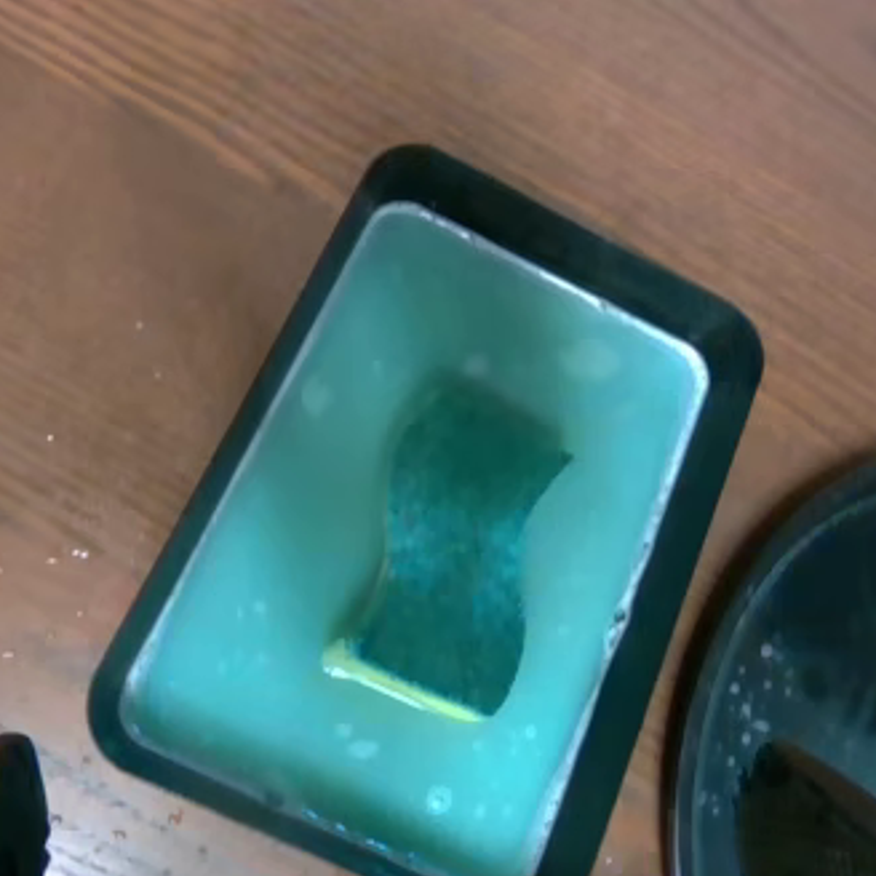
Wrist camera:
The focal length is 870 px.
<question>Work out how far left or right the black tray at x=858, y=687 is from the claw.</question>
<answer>20.4 cm to the right</answer>
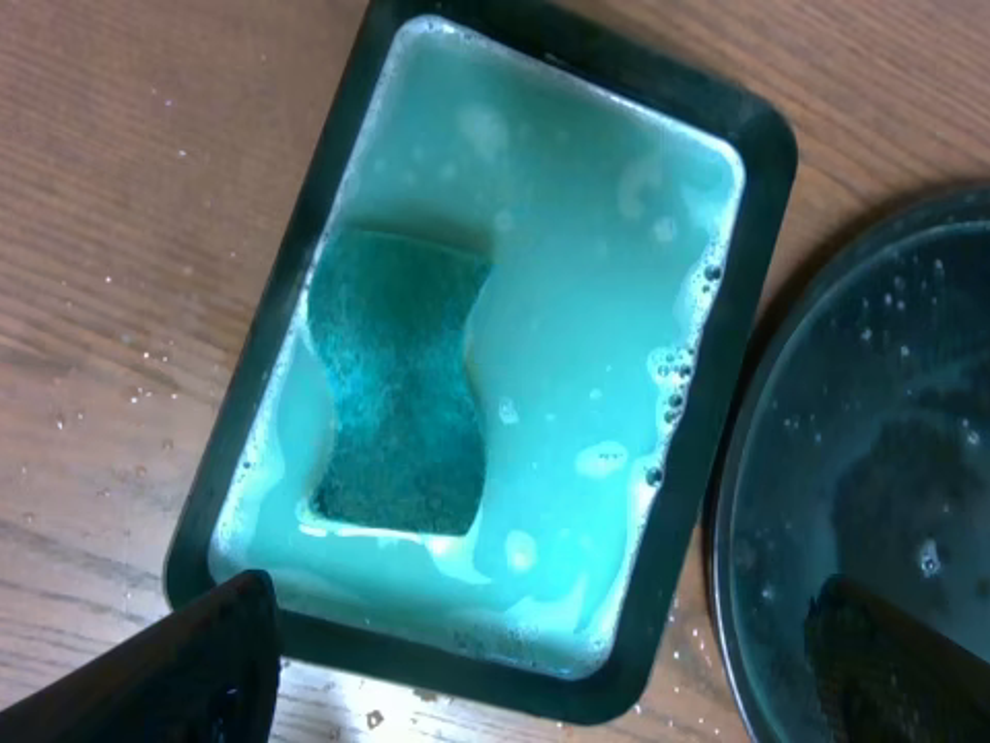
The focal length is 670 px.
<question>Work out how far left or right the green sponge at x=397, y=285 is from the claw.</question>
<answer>5.7 cm to the left</answer>
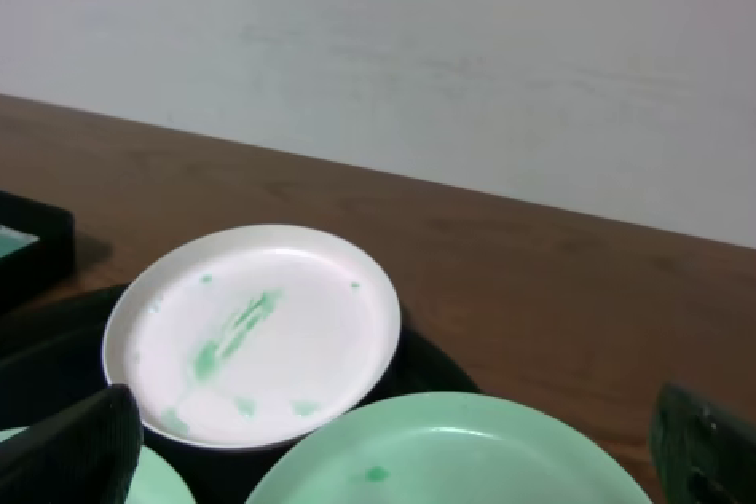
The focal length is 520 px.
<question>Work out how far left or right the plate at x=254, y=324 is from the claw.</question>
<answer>8.9 cm to the left</answer>
